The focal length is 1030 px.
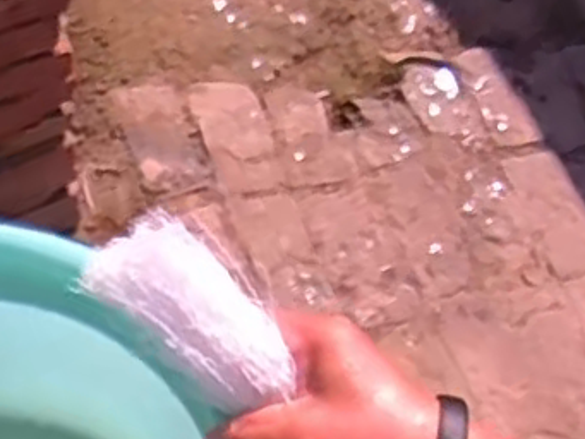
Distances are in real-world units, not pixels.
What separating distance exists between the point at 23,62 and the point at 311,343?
779 millimetres

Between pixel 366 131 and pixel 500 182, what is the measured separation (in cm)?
23.2

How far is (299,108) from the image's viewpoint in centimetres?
166.2

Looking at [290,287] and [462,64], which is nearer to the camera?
[290,287]

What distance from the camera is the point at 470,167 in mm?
1647

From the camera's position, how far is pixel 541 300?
1.540m

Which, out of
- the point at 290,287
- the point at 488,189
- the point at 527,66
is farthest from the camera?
the point at 527,66

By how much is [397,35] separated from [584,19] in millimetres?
399

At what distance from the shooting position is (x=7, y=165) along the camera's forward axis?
1.289 metres

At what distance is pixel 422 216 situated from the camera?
1584mm

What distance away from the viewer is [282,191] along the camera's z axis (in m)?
1.554

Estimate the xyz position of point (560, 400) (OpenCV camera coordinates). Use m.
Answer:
(0.385, 0.259, 1.448)

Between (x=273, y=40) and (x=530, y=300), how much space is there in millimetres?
618

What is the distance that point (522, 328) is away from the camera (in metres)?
1.504

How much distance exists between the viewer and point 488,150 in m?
1.669

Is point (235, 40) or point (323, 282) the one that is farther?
point (235, 40)

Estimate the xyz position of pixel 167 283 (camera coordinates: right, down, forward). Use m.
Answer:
(-0.050, 0.026, 0.426)

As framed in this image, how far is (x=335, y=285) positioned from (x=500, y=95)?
18.85 inches

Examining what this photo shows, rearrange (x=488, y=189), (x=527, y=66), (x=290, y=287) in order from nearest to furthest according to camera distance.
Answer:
1. (x=290, y=287)
2. (x=488, y=189)
3. (x=527, y=66)

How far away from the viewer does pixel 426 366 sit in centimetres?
145.4

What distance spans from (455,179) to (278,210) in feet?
0.983

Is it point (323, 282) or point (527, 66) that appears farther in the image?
point (527, 66)

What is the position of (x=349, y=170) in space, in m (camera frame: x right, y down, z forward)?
(0.092, -0.077, 1.614)
